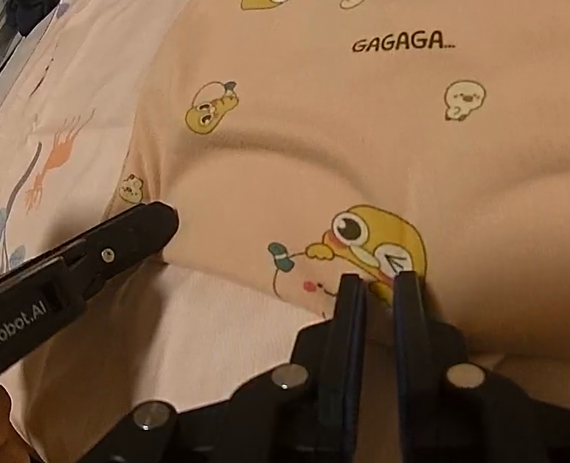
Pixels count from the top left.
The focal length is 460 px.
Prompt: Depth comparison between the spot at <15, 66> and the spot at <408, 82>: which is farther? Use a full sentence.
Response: In this photo, of the spot at <15, 66> and the spot at <408, 82>, the more distant one is the spot at <15, 66>.

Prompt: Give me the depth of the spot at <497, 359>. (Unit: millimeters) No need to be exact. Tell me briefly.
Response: The depth of the spot at <497, 359> is 92 mm.

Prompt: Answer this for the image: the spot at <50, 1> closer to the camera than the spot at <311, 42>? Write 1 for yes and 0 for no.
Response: 0

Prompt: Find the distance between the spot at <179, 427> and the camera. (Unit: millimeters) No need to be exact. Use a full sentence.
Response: The image puts the spot at <179, 427> at a depth of 77 mm.

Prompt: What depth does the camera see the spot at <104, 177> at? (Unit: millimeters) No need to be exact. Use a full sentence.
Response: The spot at <104, 177> appears at a camera distance of 225 mm.

